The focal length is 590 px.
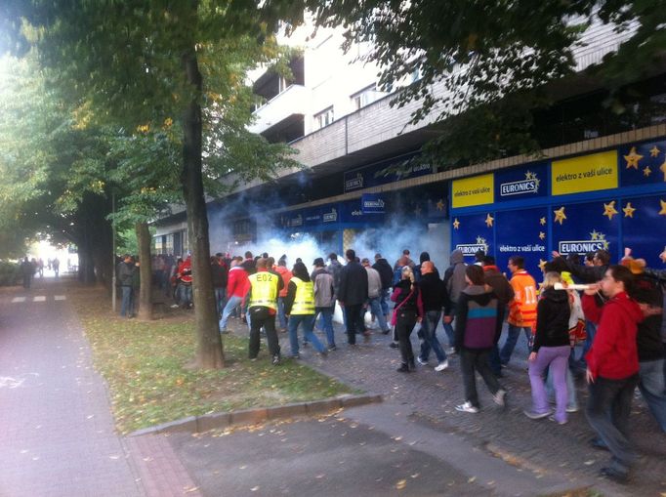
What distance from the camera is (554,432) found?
5.40m

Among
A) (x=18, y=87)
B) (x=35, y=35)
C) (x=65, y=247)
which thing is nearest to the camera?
(x=35, y=35)

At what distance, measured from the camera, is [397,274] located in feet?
44.6

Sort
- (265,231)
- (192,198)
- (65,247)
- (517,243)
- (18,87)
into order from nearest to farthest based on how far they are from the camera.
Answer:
(192,198) → (517,243) → (18,87) → (265,231) → (65,247)

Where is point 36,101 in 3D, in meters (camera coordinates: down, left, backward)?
(-3.69, 7.42, -14.71)

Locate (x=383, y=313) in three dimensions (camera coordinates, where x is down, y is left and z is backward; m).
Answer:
(1.40, -1.07, -12.55)

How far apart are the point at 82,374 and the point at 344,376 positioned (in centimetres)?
398

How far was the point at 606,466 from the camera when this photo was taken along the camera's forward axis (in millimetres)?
4449

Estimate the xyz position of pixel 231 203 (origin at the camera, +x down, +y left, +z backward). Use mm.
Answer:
(-2275, 5120, -29750)

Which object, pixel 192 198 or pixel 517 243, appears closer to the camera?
pixel 192 198

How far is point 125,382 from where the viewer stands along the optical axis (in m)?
8.05

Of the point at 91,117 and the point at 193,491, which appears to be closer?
the point at 193,491

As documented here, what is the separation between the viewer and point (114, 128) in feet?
42.9

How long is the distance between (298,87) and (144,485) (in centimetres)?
1978

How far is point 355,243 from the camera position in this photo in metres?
20.4

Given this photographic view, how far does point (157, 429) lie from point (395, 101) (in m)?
5.70

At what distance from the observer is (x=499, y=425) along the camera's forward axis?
5660mm

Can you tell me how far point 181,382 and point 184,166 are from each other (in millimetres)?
3139

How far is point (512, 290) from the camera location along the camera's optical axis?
25.0 ft

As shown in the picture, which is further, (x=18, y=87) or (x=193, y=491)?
(x=18, y=87)

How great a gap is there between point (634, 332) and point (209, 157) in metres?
11.7

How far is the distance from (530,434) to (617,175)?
22.7 feet

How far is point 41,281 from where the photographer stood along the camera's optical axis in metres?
40.4
